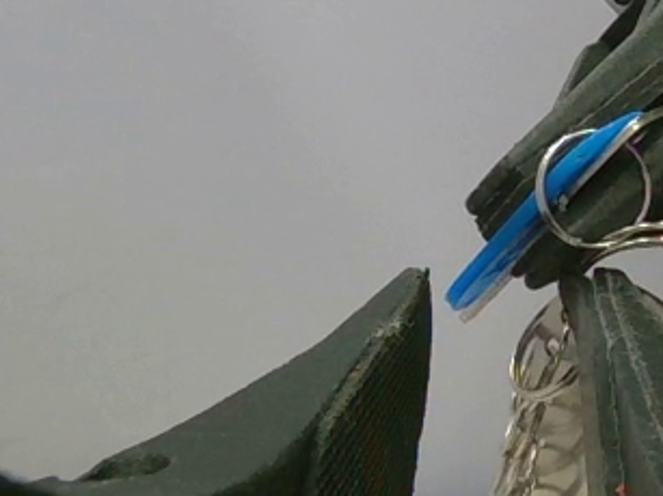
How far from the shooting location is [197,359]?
848mm

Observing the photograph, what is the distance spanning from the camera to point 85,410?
869 millimetres

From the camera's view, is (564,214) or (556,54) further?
(556,54)

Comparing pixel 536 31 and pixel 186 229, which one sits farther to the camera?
pixel 186 229

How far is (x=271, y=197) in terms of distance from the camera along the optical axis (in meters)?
0.799

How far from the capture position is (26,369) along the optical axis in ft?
2.826

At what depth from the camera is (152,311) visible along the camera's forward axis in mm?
837

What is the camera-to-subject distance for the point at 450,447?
33.83 inches

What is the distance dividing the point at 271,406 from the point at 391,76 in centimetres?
68.6

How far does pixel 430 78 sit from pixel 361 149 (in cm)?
8.2

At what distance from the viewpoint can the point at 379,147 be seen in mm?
779

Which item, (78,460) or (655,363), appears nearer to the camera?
(655,363)

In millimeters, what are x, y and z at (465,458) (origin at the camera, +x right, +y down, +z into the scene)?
(124, 191, 861)

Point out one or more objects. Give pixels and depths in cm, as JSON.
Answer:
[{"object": "blue key", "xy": [543, 218], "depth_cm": 14.2}]

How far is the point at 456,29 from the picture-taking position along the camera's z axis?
2.439ft

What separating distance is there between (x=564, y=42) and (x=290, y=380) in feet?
2.264

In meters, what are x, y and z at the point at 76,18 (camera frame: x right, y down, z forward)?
(-0.190, -0.178, 0.767)

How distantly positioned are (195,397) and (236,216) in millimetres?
166
